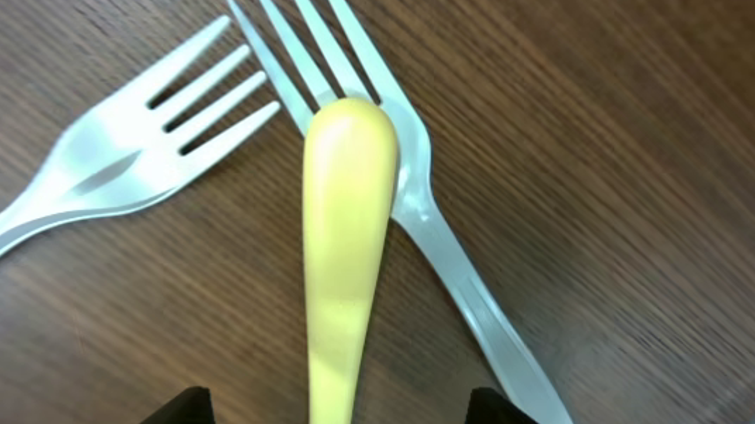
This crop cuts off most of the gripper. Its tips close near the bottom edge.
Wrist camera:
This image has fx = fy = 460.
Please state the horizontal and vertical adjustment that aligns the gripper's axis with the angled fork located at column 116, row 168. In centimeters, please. Left by 5.6 centimeters / up by 4.0 centimeters.
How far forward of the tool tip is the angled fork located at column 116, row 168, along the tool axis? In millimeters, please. 40 millimeters.
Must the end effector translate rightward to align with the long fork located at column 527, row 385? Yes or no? Yes.
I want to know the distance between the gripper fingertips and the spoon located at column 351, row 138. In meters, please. 0.058 meters.
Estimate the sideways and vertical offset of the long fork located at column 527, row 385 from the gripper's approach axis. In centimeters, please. Right by 5.8 centimeters / down by 3.0 centimeters.
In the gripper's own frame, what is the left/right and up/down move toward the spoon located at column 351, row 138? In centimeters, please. Right by 0.2 centimeters / up by 4.9 centimeters.
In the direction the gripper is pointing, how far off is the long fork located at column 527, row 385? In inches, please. 1.5 inches.
